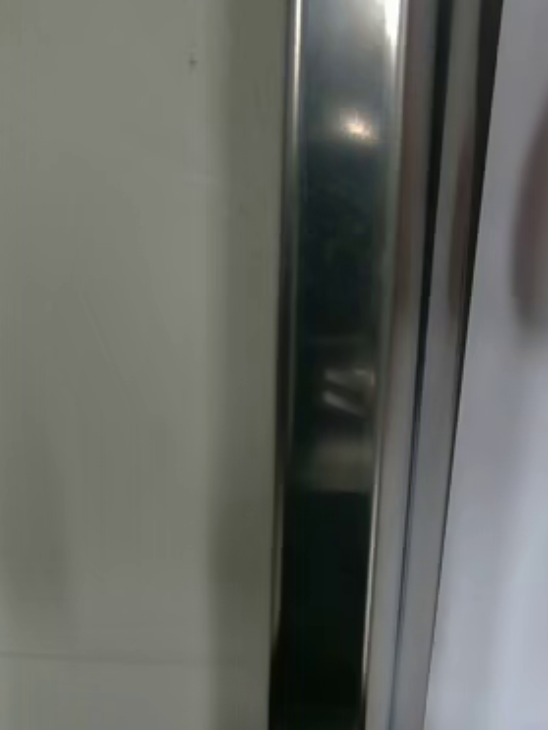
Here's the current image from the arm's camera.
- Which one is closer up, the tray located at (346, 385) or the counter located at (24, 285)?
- the tray
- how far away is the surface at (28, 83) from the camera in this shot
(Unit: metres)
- 0.104 metres
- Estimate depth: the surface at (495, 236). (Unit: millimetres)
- 104 millimetres
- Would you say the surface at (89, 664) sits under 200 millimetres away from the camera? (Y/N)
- Y
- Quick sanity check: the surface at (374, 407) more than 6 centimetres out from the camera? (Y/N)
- Y
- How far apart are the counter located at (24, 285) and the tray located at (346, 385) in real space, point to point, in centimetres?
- 5.4 centimetres
